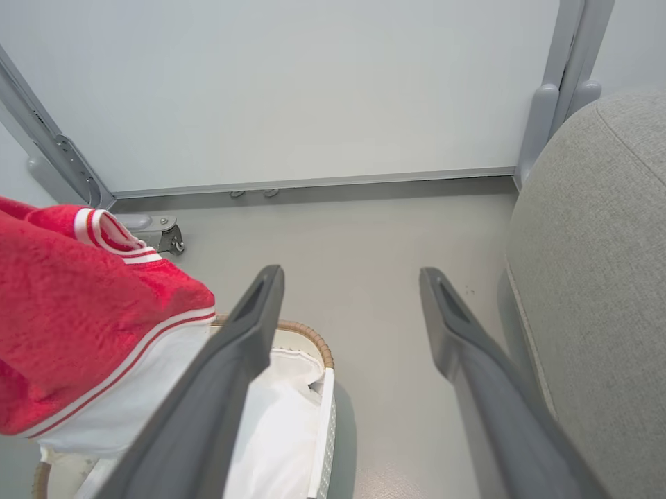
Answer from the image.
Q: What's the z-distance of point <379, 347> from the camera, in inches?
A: 20.8 inches.
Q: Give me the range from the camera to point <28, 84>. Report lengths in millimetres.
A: 649 millimetres.
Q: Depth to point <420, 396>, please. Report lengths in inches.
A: 18.5 inches.
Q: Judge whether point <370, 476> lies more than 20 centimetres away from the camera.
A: Yes.
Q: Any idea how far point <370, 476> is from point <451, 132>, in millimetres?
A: 570 millimetres.
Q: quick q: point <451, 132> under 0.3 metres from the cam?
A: No.
